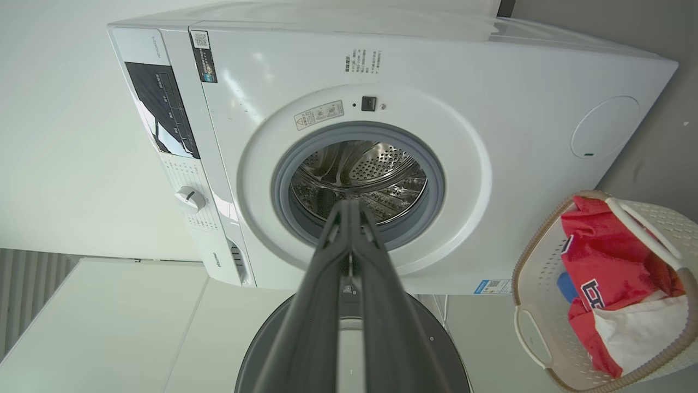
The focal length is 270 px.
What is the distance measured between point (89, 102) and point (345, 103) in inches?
44.99

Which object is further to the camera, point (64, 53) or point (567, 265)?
point (64, 53)

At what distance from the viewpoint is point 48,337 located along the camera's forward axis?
3.875ft

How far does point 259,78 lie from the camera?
37.7 centimetres

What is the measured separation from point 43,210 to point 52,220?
0.229 ft

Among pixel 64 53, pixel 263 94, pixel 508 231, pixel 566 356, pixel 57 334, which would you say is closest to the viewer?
pixel 263 94

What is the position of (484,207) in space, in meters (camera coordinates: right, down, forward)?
(0.274, 0.028, 0.529)

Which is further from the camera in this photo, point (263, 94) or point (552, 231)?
point (552, 231)

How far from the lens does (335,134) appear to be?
453mm

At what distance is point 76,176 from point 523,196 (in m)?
1.714

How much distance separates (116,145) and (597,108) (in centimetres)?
151.5

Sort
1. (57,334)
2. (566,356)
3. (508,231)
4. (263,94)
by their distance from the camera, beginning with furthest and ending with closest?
1. (57,334)
2. (508,231)
3. (566,356)
4. (263,94)

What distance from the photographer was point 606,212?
0.391 m

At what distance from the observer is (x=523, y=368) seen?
2.384 ft

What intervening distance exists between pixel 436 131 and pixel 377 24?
19.3 cm

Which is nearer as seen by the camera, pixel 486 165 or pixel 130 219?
pixel 486 165

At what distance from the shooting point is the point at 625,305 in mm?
363

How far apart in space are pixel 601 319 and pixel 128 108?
1423 mm

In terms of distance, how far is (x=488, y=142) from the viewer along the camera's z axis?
1.437 ft

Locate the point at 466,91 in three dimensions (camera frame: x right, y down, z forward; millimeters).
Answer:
(175, -147, 387)

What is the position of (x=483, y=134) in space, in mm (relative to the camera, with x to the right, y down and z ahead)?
(221, -95, 430)

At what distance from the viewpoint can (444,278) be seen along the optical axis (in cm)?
68.3

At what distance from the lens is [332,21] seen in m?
0.430
